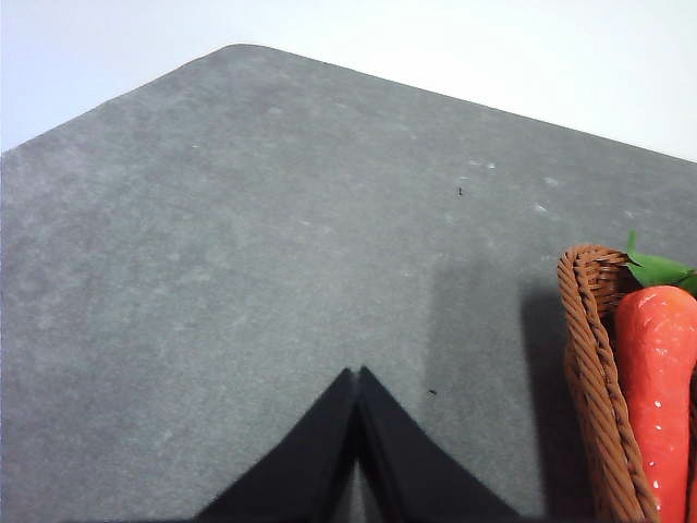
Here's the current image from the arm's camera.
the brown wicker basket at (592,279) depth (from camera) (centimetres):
29.9
